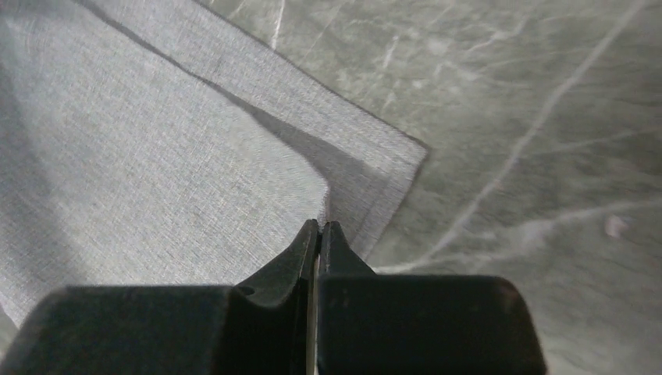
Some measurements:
Input: Give me the depth of the point at [61, 229]. No need to be exact.
Output: 25 cm
Input: dist the point at [61, 229] to the point at [456, 139]? No need to be exact.
Output: 28 cm
Input: Distance between the point at [161, 273] and the point at [329, 99] please
No need to be exact.
Output: 16 cm
Input: Which one is less deep in the scene, the point at [240, 74] or the point at [456, 139]?
Output: the point at [456, 139]
Input: Give me the direct distance from the point at [197, 256] to the point at [487, 115]. No need to be exact.
Output: 18 cm
Input: is the point at [161, 273] nearer to camera compared to the point at [487, 115]
Return a boolean.
Output: false
Input: Figure out whether the point at [197, 256] or the point at [329, 99] is nearer the camera.
Output: the point at [329, 99]
